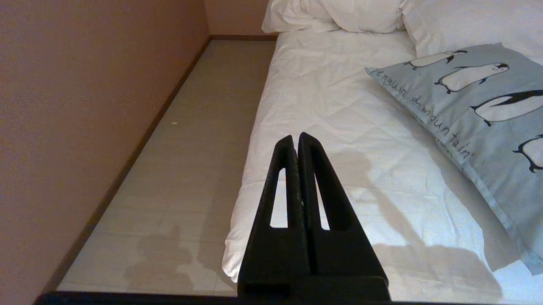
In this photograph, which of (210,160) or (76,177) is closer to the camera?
(76,177)

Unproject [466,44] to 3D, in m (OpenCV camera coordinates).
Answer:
(0.589, -0.345, 0.841)

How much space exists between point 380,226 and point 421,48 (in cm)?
67.3

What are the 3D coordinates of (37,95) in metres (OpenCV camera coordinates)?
(-0.742, -0.192, 0.866)

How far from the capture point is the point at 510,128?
1.593 ft

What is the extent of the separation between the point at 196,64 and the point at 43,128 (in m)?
1.307

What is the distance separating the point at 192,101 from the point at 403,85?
1.346 m

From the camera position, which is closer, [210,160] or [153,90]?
[210,160]

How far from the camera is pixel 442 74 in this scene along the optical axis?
0.627 meters

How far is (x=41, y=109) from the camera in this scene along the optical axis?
88.5cm

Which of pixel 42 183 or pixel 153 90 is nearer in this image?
pixel 42 183

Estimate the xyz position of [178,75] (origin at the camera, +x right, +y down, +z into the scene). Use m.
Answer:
(-0.619, -0.536, 1.809)

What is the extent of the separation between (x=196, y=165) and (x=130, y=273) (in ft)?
1.783

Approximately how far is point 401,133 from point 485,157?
197 millimetres

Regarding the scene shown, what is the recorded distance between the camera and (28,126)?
2.772ft

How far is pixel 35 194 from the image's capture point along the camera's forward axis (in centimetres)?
88.3

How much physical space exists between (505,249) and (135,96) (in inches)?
58.30

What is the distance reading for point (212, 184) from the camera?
1294 mm

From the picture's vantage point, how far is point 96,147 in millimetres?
1131

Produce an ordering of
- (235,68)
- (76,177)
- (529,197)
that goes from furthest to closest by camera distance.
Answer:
(235,68), (76,177), (529,197)

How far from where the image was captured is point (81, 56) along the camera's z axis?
3.355ft

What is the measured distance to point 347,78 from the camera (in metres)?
0.847

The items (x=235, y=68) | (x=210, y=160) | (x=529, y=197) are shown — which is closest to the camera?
(x=529, y=197)
